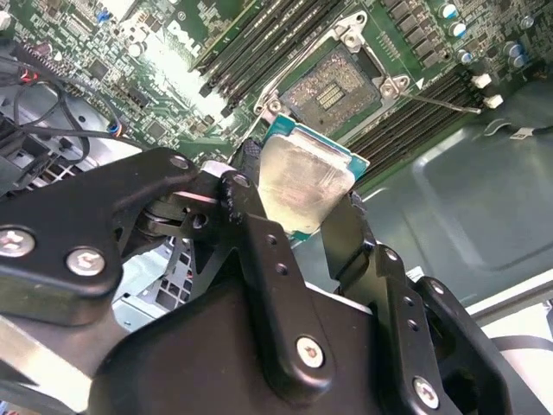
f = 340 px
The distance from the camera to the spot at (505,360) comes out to 9.0 cm.
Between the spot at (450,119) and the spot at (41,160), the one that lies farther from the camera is the spot at (450,119).
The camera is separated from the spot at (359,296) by 10.8 cm.
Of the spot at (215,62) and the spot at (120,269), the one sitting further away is the spot at (215,62).
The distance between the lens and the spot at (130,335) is 6.1 cm.
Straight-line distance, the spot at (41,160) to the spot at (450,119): 30.1 cm.
